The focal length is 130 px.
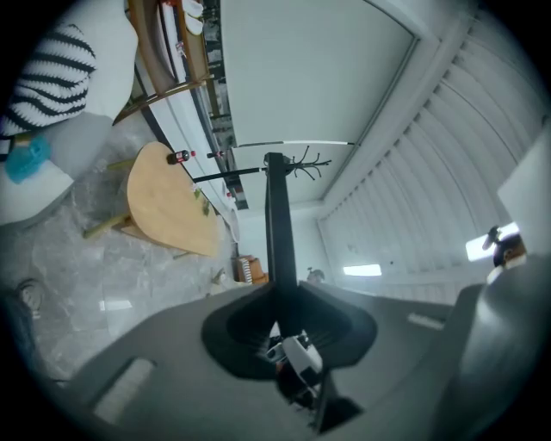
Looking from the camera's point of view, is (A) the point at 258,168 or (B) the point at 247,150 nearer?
(A) the point at 258,168

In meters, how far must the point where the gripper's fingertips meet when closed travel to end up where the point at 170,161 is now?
0.824

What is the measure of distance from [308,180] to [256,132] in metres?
1.437

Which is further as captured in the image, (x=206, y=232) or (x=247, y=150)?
(x=247, y=150)

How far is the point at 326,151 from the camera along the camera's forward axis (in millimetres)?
1839

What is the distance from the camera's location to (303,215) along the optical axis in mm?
3648

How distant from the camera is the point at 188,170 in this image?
1.356 m

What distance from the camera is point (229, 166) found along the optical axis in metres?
2.025

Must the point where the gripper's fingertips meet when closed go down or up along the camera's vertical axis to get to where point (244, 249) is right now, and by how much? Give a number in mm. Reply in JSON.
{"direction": "down", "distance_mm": 811}

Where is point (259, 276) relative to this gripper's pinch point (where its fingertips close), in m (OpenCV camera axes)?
(-0.555, 1.472, 3.122)

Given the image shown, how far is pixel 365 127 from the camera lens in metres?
1.448

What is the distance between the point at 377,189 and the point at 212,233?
8.435ft

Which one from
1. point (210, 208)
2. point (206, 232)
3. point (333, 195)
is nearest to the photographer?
point (206, 232)

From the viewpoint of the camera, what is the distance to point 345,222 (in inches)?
119.71

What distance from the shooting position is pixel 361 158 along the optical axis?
1.822 m

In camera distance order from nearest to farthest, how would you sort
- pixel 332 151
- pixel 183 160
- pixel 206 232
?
pixel 183 160 → pixel 206 232 → pixel 332 151

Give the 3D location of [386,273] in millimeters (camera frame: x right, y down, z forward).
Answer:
(1934, 1004, 1866)

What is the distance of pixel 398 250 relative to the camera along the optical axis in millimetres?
1627

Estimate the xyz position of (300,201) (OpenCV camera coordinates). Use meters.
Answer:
(0.530, -0.451, 3.263)

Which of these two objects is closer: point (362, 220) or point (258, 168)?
point (258, 168)

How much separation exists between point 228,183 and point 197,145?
108.4 cm

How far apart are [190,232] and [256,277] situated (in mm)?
2858

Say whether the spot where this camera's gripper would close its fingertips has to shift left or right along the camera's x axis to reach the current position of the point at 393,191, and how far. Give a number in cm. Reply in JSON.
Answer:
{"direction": "right", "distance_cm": 175.8}

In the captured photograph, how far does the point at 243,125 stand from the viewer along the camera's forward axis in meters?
1.241

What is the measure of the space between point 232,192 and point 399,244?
10.363 feet

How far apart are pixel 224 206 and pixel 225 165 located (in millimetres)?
758

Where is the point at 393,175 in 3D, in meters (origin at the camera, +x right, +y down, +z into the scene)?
(1.741, -0.666, 1.547)
